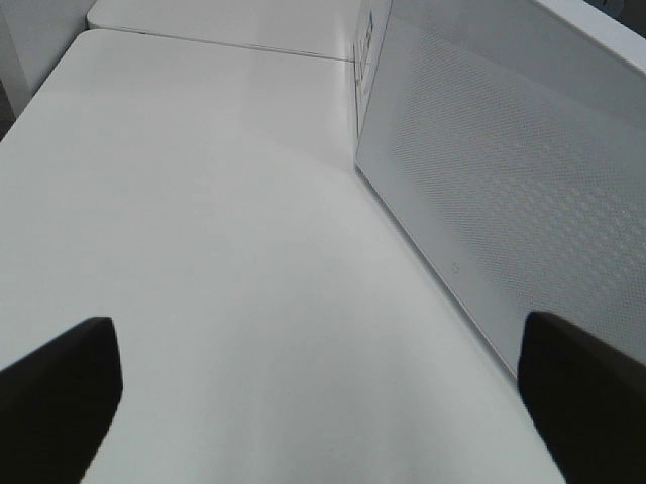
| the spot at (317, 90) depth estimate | 632 millimetres |
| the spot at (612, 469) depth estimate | 88 millimetres |
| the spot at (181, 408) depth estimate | 338 millimetres |
